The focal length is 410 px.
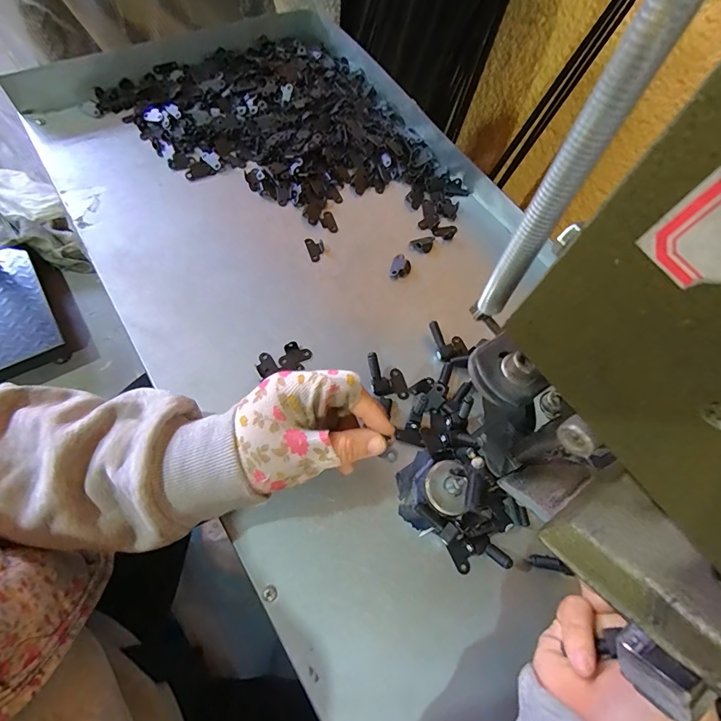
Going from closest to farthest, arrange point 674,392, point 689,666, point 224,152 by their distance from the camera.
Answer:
1. point 674,392
2. point 689,666
3. point 224,152

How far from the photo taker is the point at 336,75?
0.52 metres

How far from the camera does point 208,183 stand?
449 mm

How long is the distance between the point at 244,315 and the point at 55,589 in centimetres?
23.3

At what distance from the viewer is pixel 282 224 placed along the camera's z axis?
43.0 cm

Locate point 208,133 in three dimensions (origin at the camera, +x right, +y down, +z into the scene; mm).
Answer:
(-174, -260, 470)

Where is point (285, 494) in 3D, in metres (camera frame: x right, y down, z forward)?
(-0.057, 0.102, 0.311)

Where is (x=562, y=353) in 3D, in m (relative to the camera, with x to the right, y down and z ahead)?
(0.052, -0.002, 0.105)

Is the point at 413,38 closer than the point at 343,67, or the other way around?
the point at 343,67

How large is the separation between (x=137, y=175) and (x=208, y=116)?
115 millimetres

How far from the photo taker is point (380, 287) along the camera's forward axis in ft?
1.33

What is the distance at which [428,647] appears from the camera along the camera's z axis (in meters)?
0.28

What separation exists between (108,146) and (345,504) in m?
0.46

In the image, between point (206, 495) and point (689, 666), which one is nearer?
point (689, 666)

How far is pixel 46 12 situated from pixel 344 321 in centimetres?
102.1

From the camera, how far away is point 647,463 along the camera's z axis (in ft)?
0.32

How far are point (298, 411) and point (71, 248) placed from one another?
1295mm

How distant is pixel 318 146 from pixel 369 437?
36.4 cm

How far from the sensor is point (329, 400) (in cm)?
26.0

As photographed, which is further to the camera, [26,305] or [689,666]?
[26,305]

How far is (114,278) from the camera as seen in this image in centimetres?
38.4

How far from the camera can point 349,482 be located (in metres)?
0.32

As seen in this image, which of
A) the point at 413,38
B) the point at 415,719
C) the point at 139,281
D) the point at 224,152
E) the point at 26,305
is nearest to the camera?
the point at 415,719
